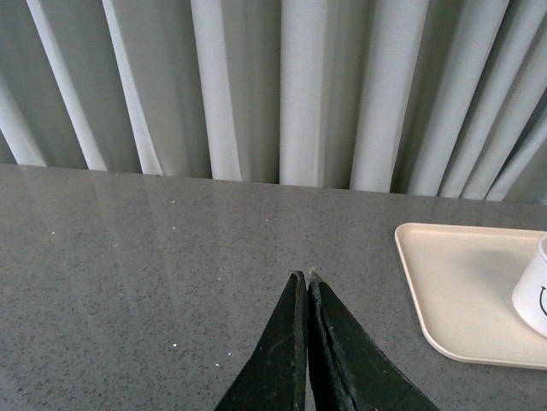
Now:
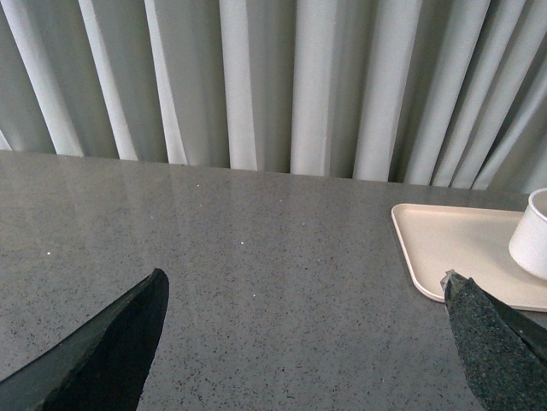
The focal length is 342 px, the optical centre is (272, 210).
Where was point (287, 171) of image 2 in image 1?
[276, 181]
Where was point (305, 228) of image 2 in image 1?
[294, 256]
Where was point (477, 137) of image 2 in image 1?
[492, 143]
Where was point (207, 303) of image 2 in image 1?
[171, 367]
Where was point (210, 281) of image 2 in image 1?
[177, 334]
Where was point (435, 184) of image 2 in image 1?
[444, 195]
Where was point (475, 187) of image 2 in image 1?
[490, 198]
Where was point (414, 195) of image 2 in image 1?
[420, 210]
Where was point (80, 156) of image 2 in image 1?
[43, 166]
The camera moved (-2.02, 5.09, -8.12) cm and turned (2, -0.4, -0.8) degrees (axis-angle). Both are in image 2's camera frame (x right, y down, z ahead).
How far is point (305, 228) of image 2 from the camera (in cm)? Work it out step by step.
In image 1: (294, 256)
Lens distortion: small
With the camera's turn undone = (294, 256) rotated by (-2, 0.4, 0.8) degrees = (296, 269)
Disparity in y = 269 - 228 = 41 px
Pixels from centre = 269 - 210 = 59 px
Depth = (focal length × move down - pixels from centre × move ahead) / disparity = (342 × 5.09 - 59 × (-8.12)) / 41 = (1740.78 - (-479.08)) / 41 = 2219.86 / 41 = 54.1 cm
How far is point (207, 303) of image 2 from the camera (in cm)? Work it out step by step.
In image 1: (171, 367)
Lens distortion: small
With the camera's turn undone = (171, 367) rotated by (-2, 0.4, 0.8) degrees = (170, 380)
Disparity in y = 380 - 303 = 77 px
Pixels from centre = 380 - 210 = 170 px
Depth = (focal length × move down - pixels from centre × move ahead) / disparity = (342 × 5.09 - 170 × (-8.12)) / 77 = (1740.78 - (-1380.4)) / 77 = 3121.18 / 77 = 40.5 cm
